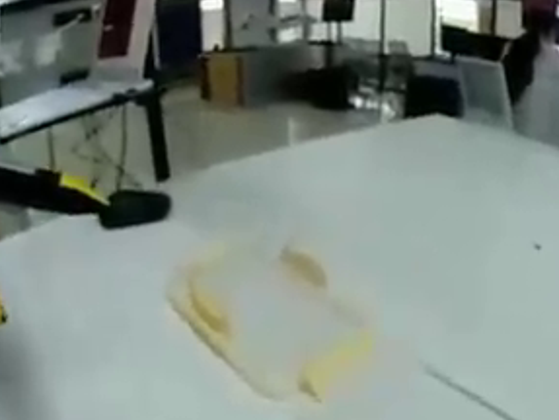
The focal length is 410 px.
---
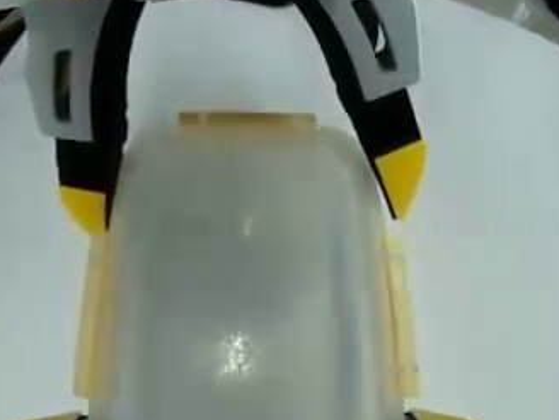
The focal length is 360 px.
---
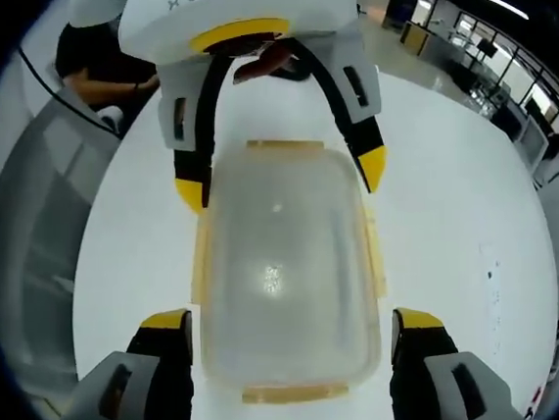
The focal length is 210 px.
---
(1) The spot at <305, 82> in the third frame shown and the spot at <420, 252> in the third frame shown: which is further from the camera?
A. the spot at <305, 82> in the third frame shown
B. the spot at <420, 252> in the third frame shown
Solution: A. the spot at <305, 82> in the third frame shown
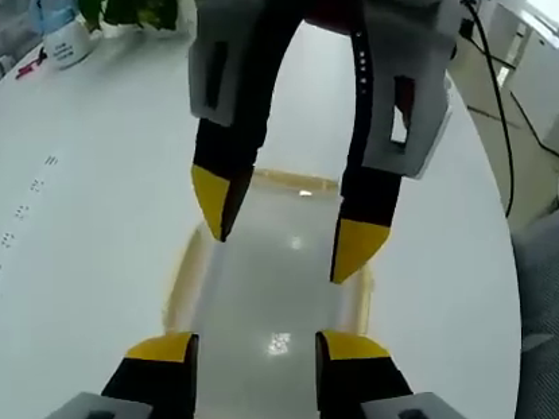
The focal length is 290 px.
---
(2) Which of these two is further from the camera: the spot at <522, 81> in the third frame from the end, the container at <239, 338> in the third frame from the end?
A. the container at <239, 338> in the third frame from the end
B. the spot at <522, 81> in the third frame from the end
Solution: B. the spot at <522, 81> in the third frame from the end
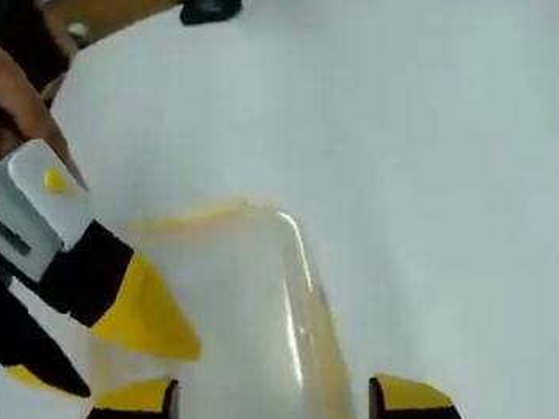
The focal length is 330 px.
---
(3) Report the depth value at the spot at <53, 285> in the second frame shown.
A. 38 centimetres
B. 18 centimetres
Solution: B. 18 centimetres
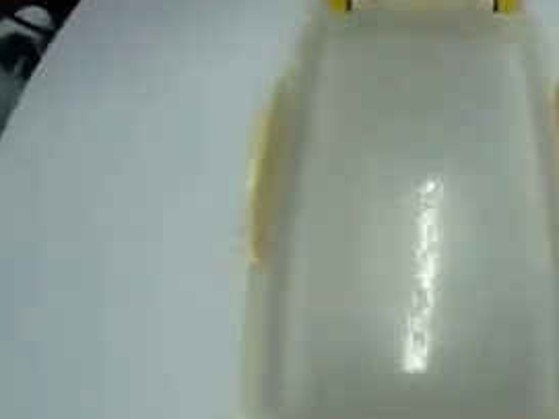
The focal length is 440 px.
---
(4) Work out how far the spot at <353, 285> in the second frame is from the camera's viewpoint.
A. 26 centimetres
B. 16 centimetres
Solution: B. 16 centimetres
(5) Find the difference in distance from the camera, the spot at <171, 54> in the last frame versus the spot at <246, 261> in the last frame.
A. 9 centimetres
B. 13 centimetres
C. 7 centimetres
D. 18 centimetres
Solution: C. 7 centimetres
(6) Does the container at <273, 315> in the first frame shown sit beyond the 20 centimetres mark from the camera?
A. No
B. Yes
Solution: B. Yes
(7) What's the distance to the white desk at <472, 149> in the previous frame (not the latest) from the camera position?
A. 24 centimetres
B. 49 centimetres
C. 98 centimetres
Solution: A. 24 centimetres
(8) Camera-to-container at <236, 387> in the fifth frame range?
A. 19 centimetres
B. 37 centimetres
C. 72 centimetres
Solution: A. 19 centimetres
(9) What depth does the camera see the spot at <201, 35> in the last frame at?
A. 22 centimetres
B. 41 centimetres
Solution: A. 22 centimetres
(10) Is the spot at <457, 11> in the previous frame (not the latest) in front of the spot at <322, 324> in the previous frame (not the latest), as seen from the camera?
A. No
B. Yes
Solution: A. No
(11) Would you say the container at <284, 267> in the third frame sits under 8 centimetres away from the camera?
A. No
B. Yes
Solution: A. No
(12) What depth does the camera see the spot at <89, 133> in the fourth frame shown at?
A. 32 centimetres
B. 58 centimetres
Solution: A. 32 centimetres
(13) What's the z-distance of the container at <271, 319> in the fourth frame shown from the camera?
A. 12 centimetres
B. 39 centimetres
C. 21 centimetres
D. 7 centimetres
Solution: C. 21 centimetres
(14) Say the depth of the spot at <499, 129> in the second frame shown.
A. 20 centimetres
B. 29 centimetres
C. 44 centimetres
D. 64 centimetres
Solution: B. 29 centimetres
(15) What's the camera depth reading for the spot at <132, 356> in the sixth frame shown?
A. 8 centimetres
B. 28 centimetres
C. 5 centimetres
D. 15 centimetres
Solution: D. 15 centimetres
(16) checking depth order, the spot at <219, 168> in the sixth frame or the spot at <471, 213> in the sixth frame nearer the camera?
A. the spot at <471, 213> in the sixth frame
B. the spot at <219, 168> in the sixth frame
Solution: A. the spot at <471, 213> in the sixth frame
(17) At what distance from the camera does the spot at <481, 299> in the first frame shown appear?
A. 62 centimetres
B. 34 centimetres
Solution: B. 34 centimetres
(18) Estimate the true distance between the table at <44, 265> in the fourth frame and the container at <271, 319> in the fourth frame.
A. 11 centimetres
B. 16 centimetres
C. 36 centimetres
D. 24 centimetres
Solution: D. 24 centimetres
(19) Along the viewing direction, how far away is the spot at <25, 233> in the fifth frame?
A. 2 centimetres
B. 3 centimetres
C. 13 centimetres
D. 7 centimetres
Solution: D. 7 centimetres
